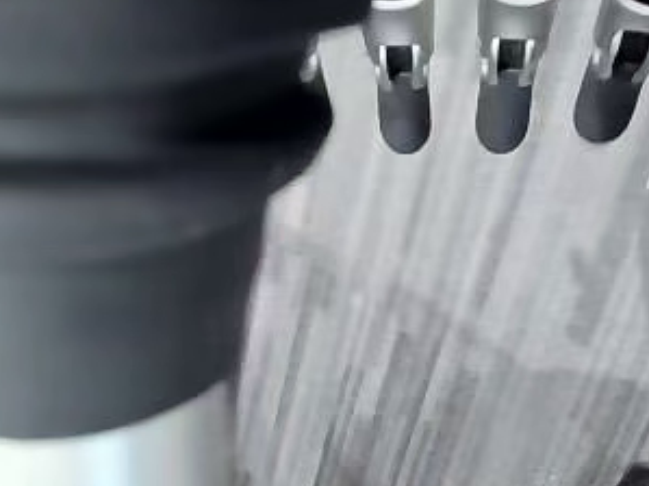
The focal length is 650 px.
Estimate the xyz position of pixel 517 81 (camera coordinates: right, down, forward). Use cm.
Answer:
(4.4, -3.7, 14.6)

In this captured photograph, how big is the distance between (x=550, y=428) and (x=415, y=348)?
20.7cm

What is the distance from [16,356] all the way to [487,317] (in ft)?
2.550

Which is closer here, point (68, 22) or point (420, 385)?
point (68, 22)

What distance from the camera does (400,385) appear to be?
909 mm

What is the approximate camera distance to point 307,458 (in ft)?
3.502

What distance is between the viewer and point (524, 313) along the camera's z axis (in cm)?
75.8

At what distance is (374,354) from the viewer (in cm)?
93.6

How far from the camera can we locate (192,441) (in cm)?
6.4

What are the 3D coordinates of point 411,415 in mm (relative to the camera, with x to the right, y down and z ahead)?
(122, 241, 903)

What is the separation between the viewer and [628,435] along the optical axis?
68.6cm

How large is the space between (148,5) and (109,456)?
0.038 metres

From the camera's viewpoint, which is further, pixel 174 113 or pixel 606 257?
pixel 606 257

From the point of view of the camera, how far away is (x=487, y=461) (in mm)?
821

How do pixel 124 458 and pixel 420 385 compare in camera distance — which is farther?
pixel 420 385

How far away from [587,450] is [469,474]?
0.176 m

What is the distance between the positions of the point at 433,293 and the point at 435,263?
41 mm

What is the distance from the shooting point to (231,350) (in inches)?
2.58

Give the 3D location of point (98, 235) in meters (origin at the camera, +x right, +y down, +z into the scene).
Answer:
(-0.017, -0.001, 0.052)

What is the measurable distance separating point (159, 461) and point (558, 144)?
0.708 m

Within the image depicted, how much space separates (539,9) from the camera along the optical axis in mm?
122
